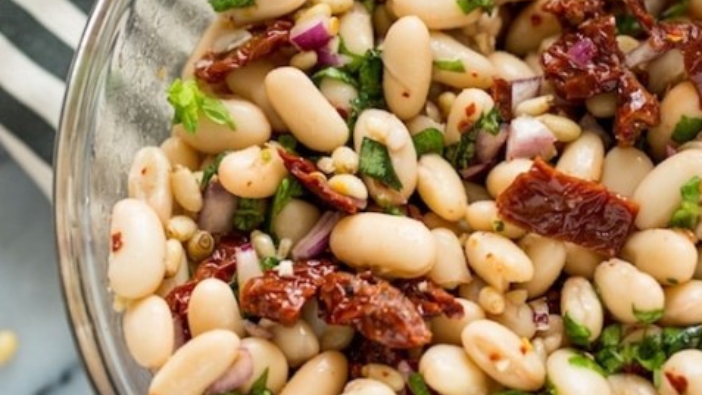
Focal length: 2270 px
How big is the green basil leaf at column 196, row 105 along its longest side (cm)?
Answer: 1.3 cm
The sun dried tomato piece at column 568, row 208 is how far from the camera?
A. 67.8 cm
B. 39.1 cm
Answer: B. 39.1 cm
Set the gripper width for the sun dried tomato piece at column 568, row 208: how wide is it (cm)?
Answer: 1.1 cm
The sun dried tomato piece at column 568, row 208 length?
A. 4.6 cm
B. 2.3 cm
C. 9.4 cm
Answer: B. 2.3 cm
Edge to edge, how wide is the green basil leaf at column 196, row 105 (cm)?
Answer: 0.7 cm
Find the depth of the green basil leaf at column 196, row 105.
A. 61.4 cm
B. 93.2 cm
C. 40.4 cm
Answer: C. 40.4 cm
